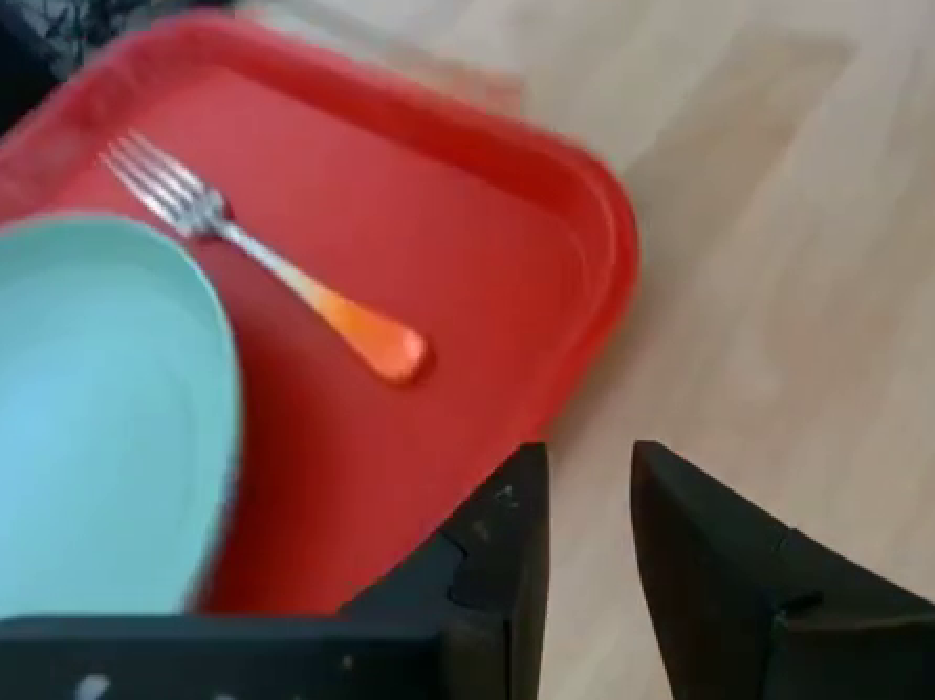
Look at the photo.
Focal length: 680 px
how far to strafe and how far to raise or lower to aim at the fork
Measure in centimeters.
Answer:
19.1 cm left / 2.4 cm up
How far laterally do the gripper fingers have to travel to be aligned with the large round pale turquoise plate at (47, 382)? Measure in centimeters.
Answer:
22.2 cm left
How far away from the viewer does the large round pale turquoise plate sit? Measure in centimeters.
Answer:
29.7 cm
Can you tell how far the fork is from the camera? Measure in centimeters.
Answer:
34.0 cm
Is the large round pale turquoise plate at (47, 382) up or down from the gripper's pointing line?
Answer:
down
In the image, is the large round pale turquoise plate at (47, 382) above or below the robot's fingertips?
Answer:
above
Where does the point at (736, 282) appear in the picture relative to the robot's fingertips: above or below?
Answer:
above
